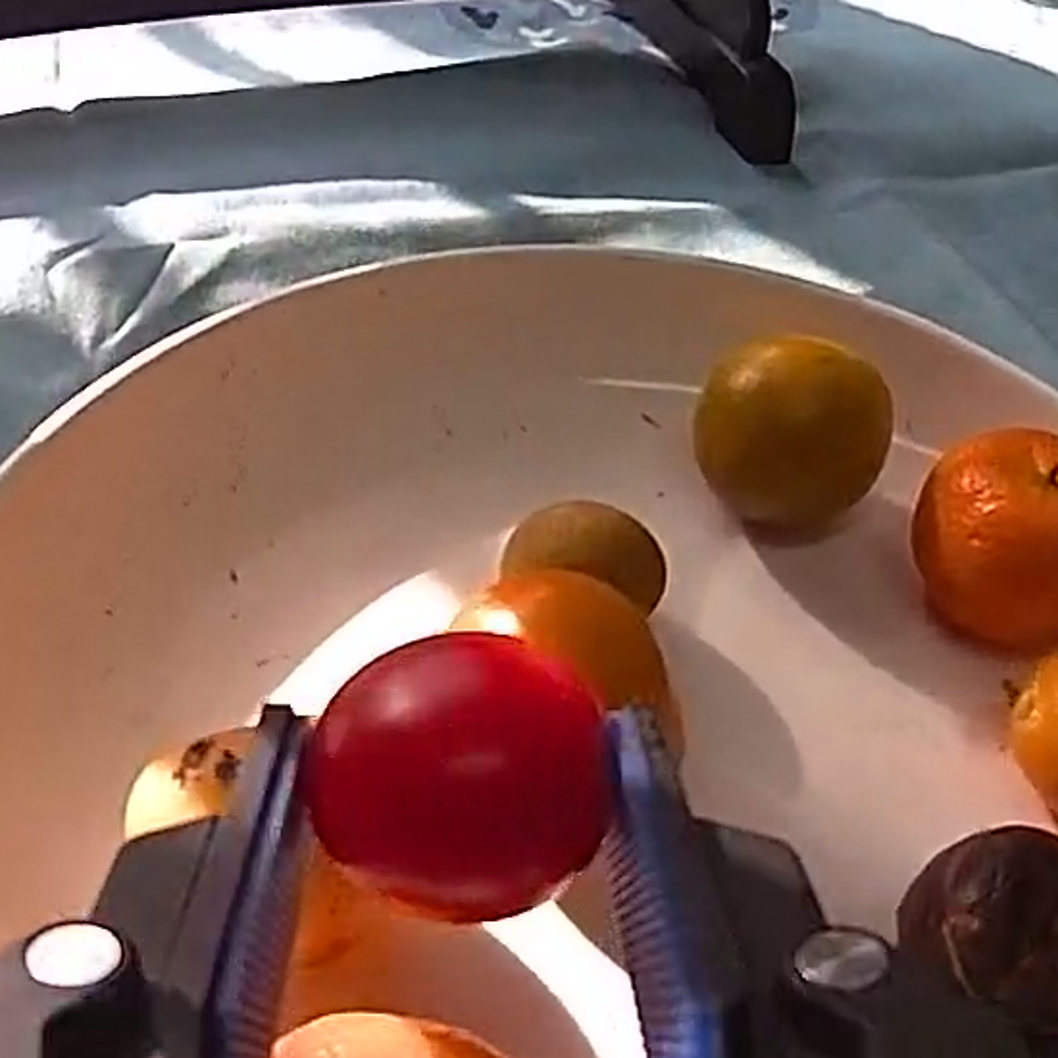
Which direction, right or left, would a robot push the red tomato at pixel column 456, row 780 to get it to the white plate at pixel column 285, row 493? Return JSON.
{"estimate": "left"}

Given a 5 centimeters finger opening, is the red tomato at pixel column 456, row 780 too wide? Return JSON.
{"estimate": false}

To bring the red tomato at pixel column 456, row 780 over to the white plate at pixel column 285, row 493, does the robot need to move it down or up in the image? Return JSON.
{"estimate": "up"}

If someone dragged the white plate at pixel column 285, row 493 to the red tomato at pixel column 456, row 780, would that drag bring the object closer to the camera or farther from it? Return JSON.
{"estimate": "closer"}

